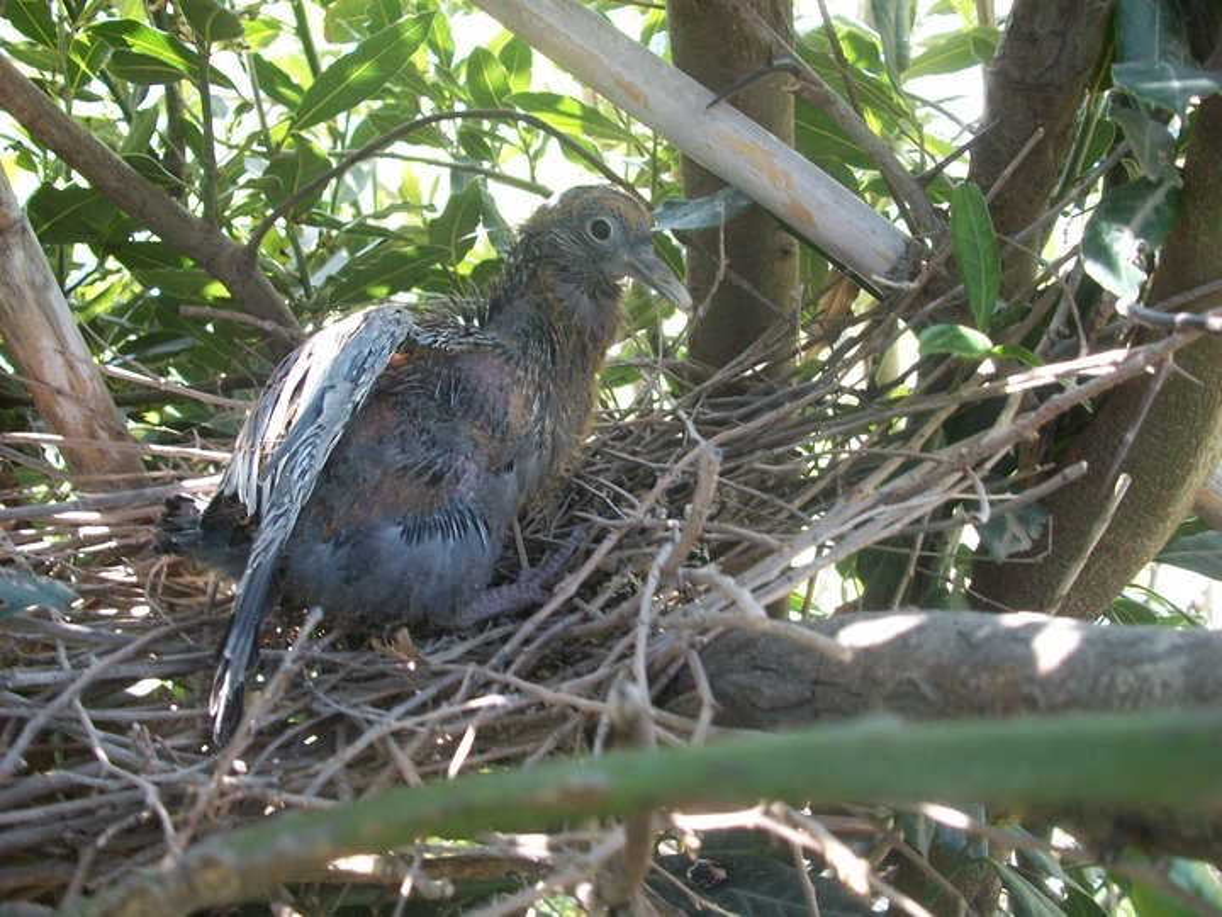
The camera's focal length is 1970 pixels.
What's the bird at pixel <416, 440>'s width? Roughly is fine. 10 cm
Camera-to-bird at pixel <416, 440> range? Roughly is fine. 59 cm
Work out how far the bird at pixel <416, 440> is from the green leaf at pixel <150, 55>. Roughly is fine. 17 cm
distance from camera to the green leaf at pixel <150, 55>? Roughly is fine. 66 cm
